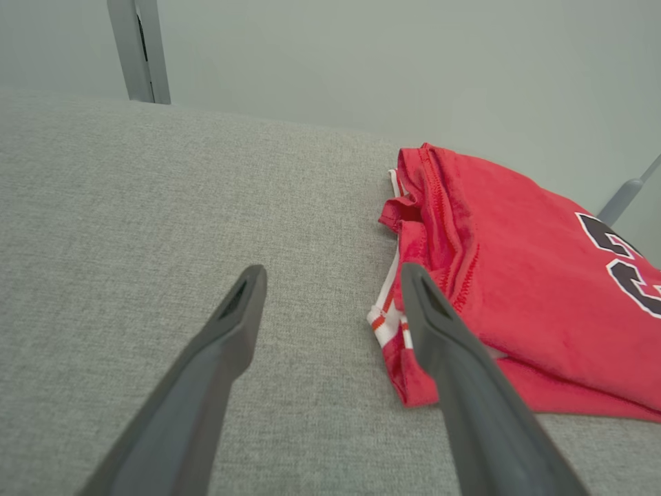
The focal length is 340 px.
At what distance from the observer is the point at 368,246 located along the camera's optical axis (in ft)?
0.698

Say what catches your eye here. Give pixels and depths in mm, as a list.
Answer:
- grey upright post [136, 51]: 545 mm
- flat-folded red garment [542, 288]: 182 mm

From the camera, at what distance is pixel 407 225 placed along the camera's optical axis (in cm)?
19.6

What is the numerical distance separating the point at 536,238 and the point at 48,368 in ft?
0.855

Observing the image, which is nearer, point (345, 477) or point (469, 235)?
point (345, 477)

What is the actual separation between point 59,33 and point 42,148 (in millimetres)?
476

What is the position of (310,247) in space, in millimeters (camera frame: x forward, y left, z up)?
(202, 12, 0)

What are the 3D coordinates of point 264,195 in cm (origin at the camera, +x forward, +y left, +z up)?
(23.1, 4.5, 3.6)

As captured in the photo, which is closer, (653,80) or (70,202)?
(70,202)

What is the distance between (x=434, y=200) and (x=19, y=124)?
1.021ft

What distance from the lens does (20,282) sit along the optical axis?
0.491 ft

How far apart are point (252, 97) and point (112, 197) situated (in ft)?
1.519

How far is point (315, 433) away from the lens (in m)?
0.132

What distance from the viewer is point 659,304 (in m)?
0.201

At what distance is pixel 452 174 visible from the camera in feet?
0.706

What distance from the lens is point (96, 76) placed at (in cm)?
56.8

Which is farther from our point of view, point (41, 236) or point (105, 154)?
point (105, 154)

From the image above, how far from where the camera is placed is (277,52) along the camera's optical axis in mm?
548
